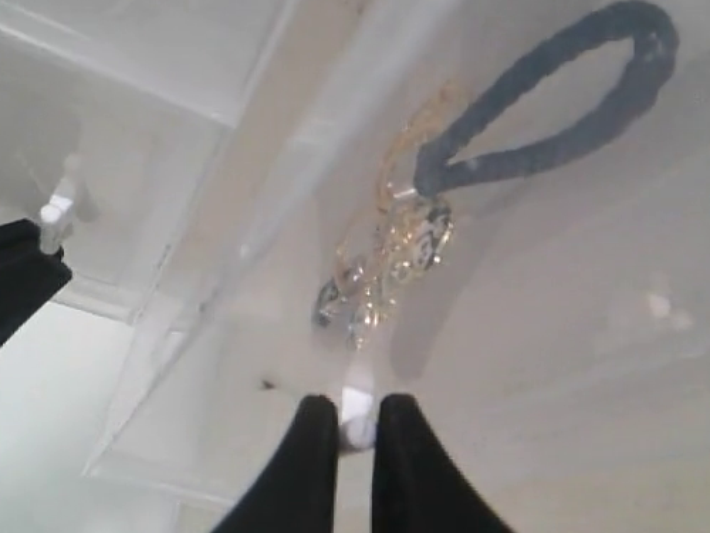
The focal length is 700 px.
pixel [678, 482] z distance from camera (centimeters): 19.1
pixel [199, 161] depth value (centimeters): 17.8
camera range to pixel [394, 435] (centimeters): 10.0
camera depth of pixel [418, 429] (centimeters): 10.3
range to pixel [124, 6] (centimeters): 13.2
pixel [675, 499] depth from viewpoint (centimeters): 19.1
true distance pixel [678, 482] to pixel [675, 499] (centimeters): 0.5
